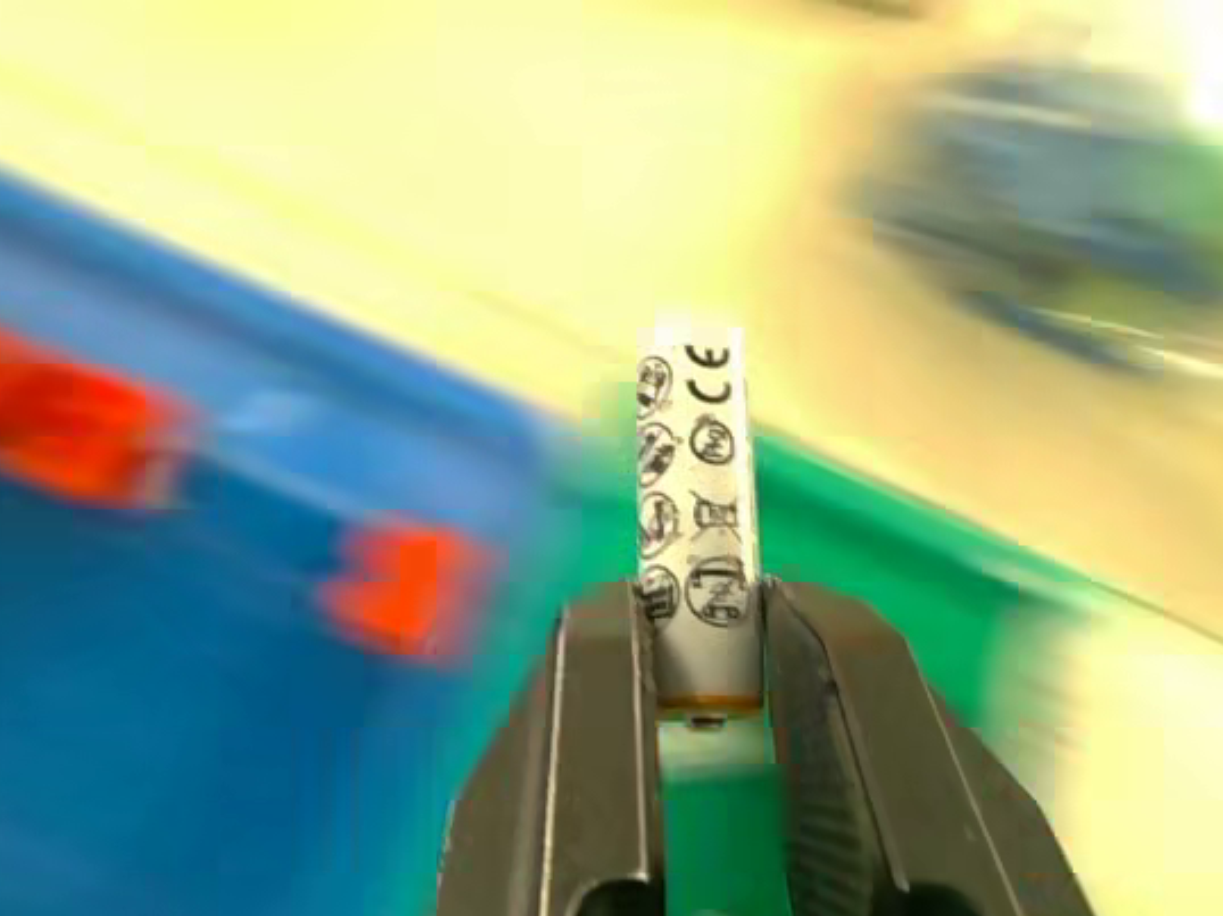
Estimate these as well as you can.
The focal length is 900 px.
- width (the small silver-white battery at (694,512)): 1.3 centimeters
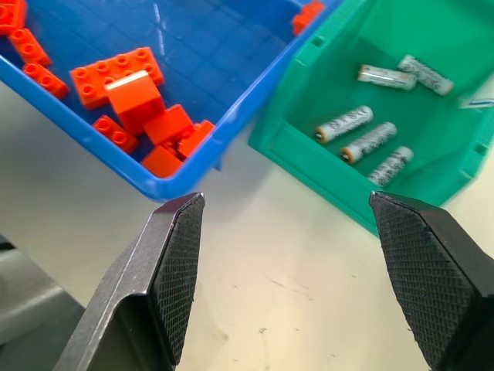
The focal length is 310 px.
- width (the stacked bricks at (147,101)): 3.2 centimeters
